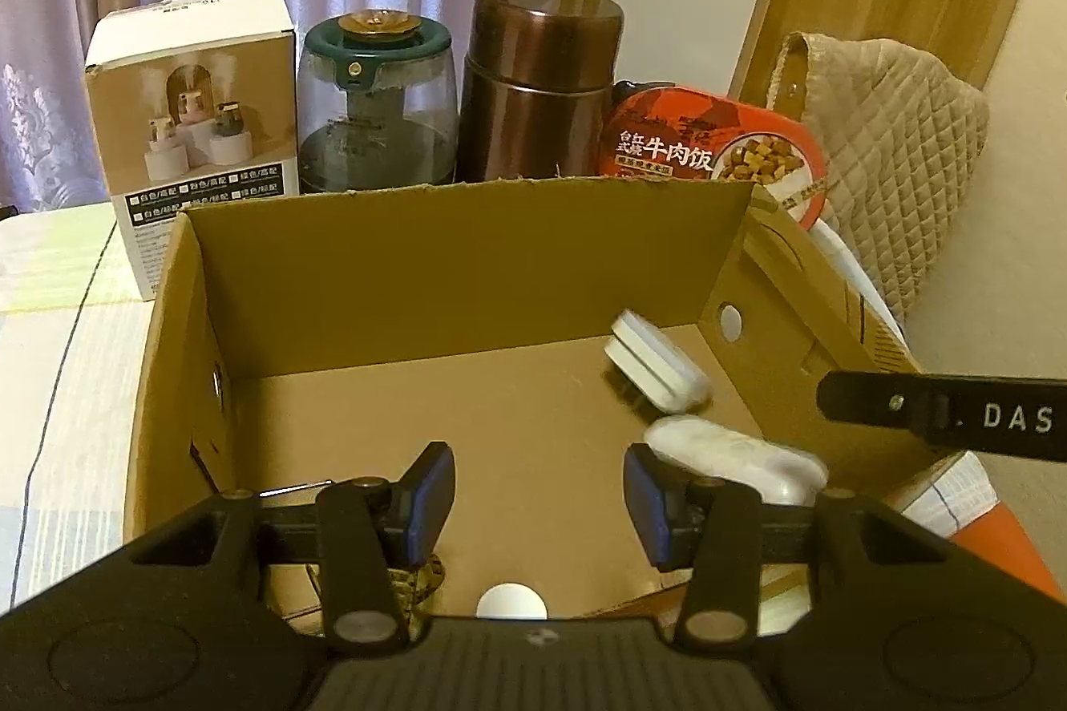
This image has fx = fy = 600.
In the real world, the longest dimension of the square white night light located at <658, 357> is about 0.070 m.
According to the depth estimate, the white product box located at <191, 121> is 0.299 m from the camera.
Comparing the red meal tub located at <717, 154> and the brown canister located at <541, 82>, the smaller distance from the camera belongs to the brown canister.
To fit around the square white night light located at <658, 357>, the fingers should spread 0.034 m.
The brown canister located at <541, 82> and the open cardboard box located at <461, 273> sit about 0.152 m from each other.
